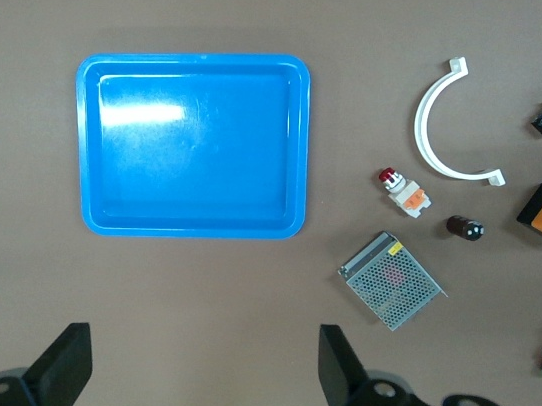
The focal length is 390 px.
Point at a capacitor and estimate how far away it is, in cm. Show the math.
Position in the image: (469, 229)
Endpoints: (446, 222), (482, 234)
Apparent size = √((482 − 446)² + (234 − 222)²) = 38 px
Actual size ≈ 5.5 cm
Distance = focal length × actual size / apparent size = 390 × 5.5 / 38 = 56.4 cm
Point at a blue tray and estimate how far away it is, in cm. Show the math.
Position in the image: (193, 140)
Endpoints: (79, 146), (306, 146)
Apparent size = 306 − 79 = 227 px
Actual size ≈ 33.1 cm
Distance = focal length × actual size / apparent size = 390 × 33.1 / 227 = 56.9 cm
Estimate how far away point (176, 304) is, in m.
0.628
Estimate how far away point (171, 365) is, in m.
0.644
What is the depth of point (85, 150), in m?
0.569
